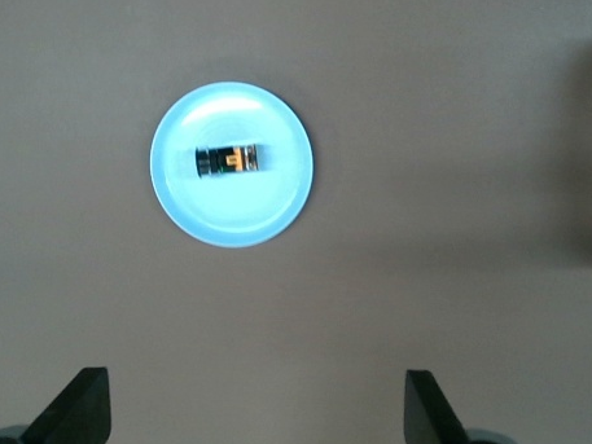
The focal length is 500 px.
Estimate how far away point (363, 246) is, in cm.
59.0
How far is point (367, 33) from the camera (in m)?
0.548
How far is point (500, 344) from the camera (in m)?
0.600
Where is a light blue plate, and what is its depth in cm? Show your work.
Position in the image: (240, 209)
Edges: (231, 82), (231, 246)
Size in pixels = 246 − 82 = 164 px
True size ≈ 18.6 cm
Distance = focal length × true size ÷ size in pixels = 500 × 18.6 ÷ 164 = 56.7 cm
